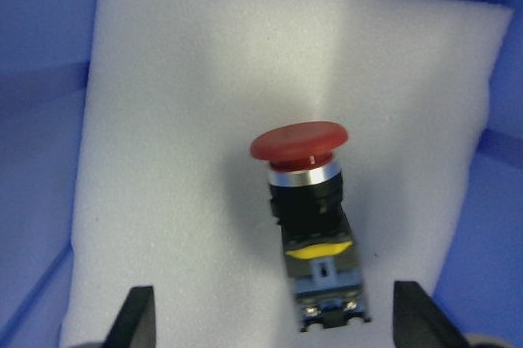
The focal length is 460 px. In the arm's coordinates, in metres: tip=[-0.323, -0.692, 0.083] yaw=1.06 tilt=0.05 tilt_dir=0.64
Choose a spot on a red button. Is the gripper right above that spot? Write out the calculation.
Red button: pixel (296, 147)
Going straight down, the gripper lands at: (258, 243)
Gap right in the image ≈ 0.012 m
Gap up in the image ≈ 0.050 m
Image right, in the arm's axes = (cos(yaw), sin(yaw)) = (cos(1.06), sin(1.06)) = (0.489, 0.872)
Image up, in the arm's axes = (-sin(yaw), cos(yaw)) = (-0.872, 0.489)
Move = gap right × image right + gap up × image up = 0.012 × (0.489, 0.872) + 0.050 × (-0.872, 0.489) = (-0.038, 0.035) m
Goal = tip + move = (-0.323, -0.692) + (-0.038, 0.035) = (-0.361, -0.657) m
Distance to move = √((-0.038)² + 0.035²) = 0.052 m
Lined up (within 0.02 m)? 0.052 ≥ 0.02, so no
